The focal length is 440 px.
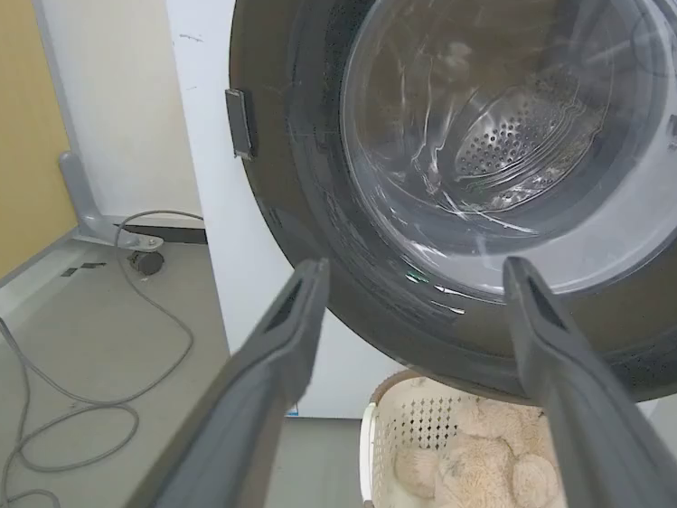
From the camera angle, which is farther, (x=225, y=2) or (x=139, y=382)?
(x=139, y=382)

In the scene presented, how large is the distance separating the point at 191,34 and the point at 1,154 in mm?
705

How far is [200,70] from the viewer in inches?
17.17

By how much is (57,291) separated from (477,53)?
40.00 inches

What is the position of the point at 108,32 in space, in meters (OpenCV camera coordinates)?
(-0.461, -0.448, 0.971)

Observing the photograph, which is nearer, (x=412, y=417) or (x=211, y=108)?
(x=211, y=108)

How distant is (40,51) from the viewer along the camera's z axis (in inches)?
38.38

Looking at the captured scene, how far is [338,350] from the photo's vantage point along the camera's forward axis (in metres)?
0.596

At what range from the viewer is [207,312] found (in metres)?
0.963

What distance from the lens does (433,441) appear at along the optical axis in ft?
1.972

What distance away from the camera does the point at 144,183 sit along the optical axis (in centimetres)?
114.4

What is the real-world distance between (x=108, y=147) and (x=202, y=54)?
78.8cm

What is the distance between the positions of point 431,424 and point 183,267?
741 mm

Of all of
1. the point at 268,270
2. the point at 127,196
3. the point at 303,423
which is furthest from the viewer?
the point at 127,196

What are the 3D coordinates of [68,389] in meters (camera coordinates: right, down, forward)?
(-0.439, 0.223, 0.817)

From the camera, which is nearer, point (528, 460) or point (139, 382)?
point (528, 460)

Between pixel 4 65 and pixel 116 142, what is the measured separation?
242 mm

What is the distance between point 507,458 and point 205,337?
0.604 m

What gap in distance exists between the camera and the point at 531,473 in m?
0.457

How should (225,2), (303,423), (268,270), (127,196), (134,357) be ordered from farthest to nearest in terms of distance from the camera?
(127,196) → (134,357) → (303,423) → (268,270) → (225,2)

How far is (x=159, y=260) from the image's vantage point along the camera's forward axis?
1.116m

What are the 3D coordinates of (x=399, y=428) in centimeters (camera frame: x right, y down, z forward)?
(8.2, 23.6, 59.5)

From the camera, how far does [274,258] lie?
1.753ft
